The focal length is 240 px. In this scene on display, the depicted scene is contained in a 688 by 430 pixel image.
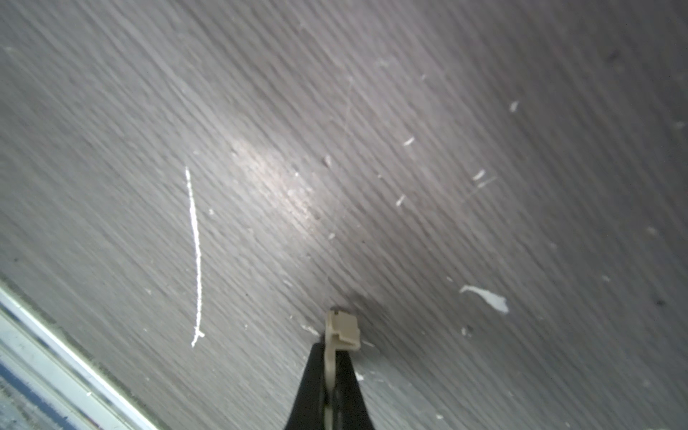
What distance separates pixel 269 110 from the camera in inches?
2.90

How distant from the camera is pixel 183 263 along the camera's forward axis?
9.9 cm

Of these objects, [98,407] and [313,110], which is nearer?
[313,110]

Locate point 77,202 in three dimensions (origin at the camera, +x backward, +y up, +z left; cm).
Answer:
(-10.1, 0.6, 10.5)

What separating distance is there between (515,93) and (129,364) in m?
0.197

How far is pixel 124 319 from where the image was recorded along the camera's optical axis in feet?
0.387

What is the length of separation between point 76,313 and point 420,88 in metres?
0.184

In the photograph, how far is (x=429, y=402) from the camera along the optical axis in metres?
0.096

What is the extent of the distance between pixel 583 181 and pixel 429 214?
0.039 metres

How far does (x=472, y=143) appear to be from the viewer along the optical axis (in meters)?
0.066

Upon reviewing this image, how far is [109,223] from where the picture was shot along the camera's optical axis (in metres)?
0.101

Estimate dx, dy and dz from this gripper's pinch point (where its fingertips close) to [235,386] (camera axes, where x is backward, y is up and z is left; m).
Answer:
(-0.022, -0.026, 0.043)

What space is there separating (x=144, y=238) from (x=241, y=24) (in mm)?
84

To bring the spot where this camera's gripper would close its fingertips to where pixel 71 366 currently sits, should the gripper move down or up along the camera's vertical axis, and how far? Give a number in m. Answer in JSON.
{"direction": "down", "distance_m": 0.030}

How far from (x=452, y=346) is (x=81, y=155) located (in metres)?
0.155

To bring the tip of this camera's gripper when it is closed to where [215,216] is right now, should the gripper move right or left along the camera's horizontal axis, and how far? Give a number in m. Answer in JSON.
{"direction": "left", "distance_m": 0.041}

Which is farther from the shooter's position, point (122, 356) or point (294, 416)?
point (122, 356)

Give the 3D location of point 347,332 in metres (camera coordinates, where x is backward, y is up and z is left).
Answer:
(-0.089, -0.040, -0.007)

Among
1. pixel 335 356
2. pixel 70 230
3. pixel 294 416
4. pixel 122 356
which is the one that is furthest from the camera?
pixel 122 356

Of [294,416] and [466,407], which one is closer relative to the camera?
[294,416]

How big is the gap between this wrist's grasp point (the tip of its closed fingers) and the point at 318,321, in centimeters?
1.3

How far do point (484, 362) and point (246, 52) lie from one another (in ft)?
0.404

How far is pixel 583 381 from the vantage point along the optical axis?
8.0 centimetres

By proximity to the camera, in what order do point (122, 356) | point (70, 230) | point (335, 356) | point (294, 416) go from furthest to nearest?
point (122, 356) > point (70, 230) > point (335, 356) > point (294, 416)

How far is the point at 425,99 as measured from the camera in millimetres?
65

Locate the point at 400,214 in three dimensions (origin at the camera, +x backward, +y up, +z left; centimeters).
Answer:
(-7.5, 0.1, -2.2)

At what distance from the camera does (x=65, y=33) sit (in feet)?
0.260
